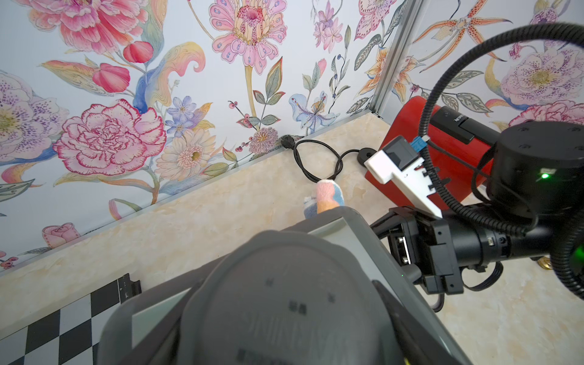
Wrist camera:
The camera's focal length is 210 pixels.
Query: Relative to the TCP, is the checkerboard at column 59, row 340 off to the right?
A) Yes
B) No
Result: B) No
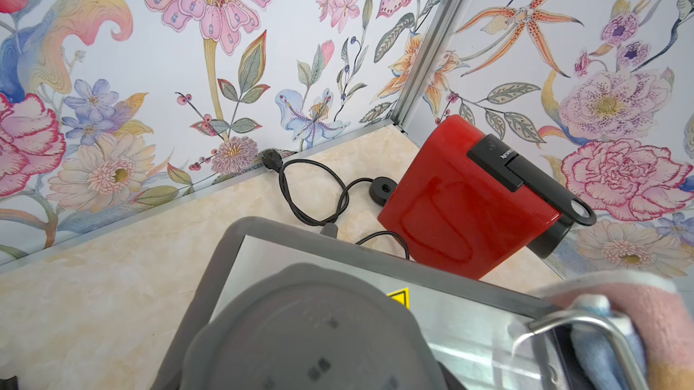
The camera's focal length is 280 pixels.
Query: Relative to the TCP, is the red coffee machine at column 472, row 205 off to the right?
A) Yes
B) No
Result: A) Yes
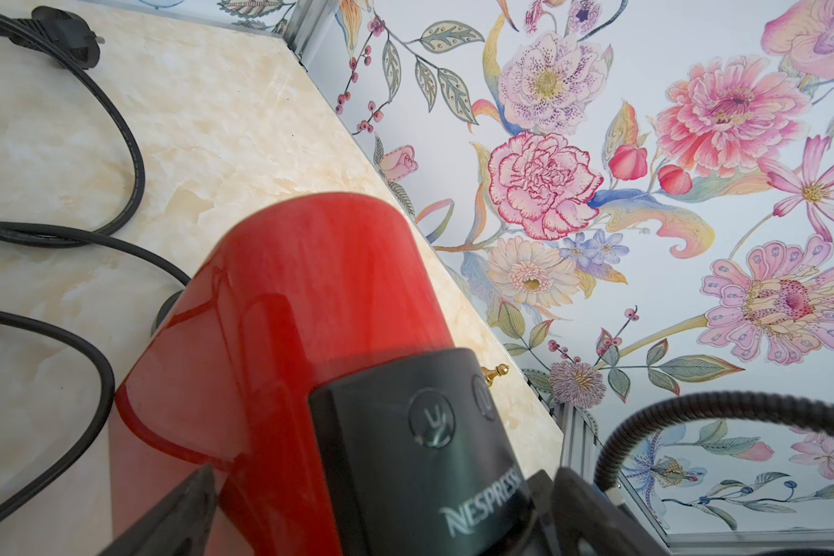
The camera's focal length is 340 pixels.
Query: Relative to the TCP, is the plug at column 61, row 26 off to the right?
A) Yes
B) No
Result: B) No
